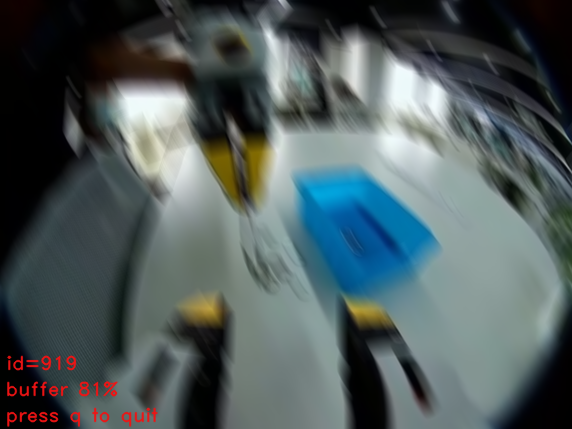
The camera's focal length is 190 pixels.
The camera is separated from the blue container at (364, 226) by 25.9 cm.
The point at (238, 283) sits 18.9 cm from the camera.
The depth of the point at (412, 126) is 232.7 cm.
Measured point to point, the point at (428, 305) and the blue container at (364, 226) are 14.5 cm apart.
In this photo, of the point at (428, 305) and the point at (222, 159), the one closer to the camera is the point at (222, 159).
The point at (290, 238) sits 24.4 cm from the camera.
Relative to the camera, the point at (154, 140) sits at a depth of 302.2 cm.
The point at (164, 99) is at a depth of 289.8 cm.
